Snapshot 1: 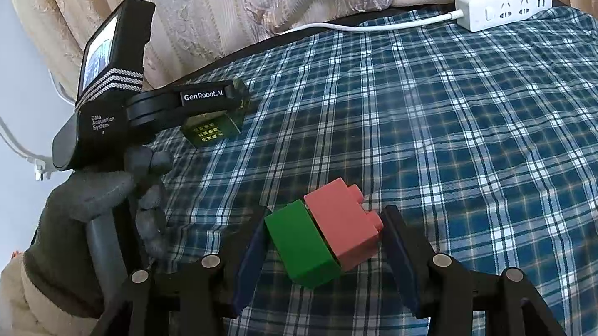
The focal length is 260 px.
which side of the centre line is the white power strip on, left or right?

Right

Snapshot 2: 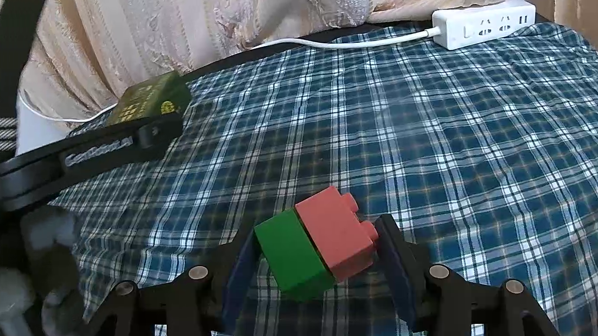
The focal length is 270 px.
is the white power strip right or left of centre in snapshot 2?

Right

